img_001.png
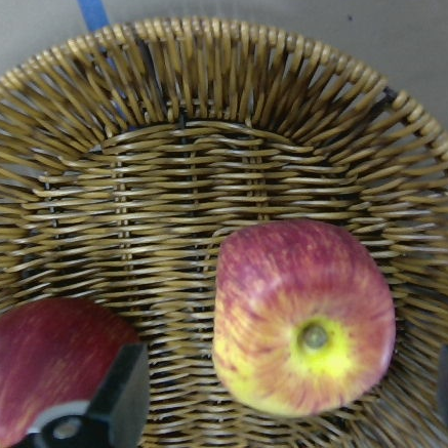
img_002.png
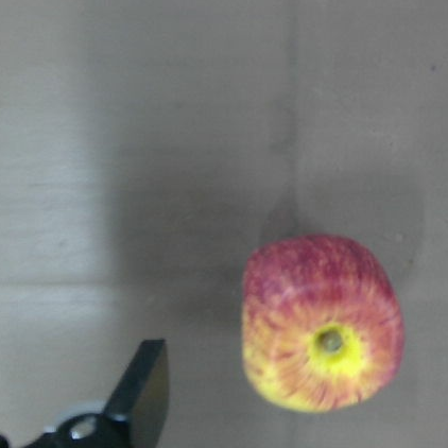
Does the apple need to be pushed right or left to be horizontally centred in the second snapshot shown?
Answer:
left
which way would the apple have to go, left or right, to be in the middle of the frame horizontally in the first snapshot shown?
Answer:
left
